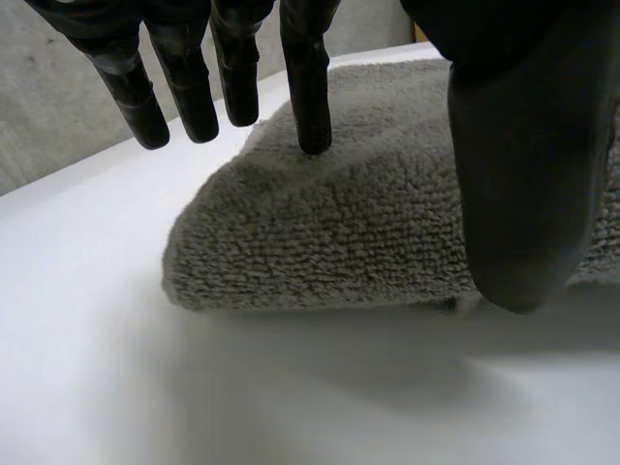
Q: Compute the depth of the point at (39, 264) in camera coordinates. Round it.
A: 13 in
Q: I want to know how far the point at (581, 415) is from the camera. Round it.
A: 5 in
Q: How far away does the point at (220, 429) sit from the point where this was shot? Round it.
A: 6 in
